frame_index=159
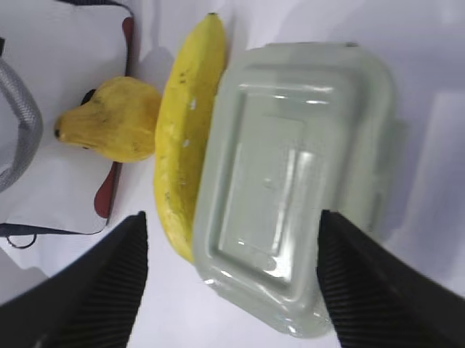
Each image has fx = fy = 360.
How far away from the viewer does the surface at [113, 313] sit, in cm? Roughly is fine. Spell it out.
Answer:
Nine centimetres
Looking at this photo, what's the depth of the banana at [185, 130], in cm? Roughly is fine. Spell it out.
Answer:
Twenty-seven centimetres
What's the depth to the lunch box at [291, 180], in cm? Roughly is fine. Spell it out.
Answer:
Seventeen centimetres
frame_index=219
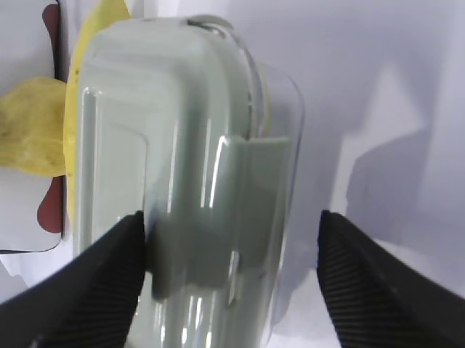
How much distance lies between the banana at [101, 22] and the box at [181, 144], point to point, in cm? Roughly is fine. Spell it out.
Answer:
Fifteen centimetres
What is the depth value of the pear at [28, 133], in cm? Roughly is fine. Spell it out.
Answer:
Twenty-four centimetres
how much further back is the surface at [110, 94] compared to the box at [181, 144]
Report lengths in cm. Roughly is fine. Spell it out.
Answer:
Three centimetres
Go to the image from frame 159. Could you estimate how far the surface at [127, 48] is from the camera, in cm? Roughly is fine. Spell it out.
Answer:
Thirty-six centimetres
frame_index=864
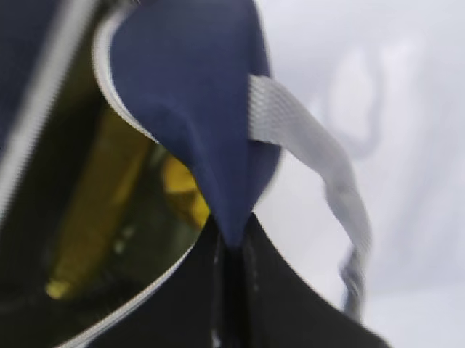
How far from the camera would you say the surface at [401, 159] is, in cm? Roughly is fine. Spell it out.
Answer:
Thirty-three centimetres
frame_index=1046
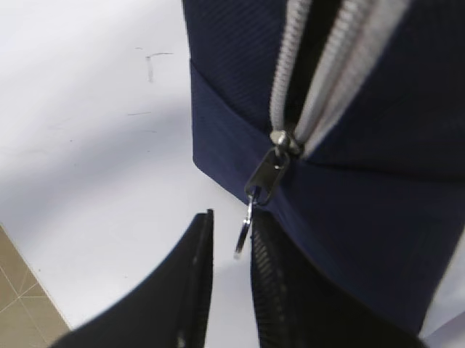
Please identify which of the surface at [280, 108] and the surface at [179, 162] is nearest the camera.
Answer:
The surface at [280, 108]
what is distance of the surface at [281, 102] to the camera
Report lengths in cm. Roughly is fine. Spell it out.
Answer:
Nine centimetres
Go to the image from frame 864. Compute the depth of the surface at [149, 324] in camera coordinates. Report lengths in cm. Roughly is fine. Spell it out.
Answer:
Six centimetres
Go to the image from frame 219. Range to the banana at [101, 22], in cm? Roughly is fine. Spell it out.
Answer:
Twenty centimetres
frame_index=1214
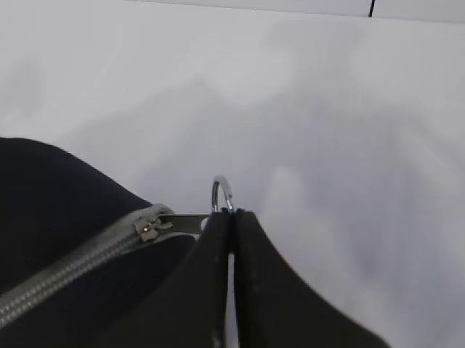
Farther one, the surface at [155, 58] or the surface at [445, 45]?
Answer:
The surface at [155, 58]
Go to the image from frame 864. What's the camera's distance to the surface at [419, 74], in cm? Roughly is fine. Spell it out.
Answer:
Thirty-four centimetres
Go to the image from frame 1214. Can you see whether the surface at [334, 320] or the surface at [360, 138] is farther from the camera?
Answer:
The surface at [360, 138]
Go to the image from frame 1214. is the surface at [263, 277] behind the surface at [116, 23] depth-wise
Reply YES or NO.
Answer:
NO
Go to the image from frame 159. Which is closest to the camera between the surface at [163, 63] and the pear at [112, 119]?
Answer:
The pear at [112, 119]
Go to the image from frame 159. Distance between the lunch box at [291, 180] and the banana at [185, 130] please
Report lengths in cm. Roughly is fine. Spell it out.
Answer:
Twelve centimetres
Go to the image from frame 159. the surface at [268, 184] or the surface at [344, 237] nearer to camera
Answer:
The surface at [344, 237]
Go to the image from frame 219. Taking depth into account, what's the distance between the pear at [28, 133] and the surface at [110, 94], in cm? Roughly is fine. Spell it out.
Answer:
Fifteen centimetres
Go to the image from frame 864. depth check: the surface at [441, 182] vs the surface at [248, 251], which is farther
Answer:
The surface at [441, 182]
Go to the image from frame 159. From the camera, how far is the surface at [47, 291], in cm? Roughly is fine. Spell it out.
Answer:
Seven centimetres
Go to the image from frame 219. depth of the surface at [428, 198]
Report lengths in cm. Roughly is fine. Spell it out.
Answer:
Eleven centimetres
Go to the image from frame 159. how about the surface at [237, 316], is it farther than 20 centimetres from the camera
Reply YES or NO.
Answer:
YES
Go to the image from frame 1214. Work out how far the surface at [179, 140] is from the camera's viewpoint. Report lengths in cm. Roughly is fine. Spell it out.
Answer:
Thirty-six centimetres
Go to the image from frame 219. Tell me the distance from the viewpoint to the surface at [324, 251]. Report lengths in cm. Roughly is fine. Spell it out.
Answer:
Eleven centimetres
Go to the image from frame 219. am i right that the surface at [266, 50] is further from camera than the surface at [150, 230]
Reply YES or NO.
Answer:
YES
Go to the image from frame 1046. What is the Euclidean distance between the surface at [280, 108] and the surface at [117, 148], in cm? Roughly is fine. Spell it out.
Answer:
Seventeen centimetres
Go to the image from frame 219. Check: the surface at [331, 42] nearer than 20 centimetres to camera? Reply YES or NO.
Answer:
YES
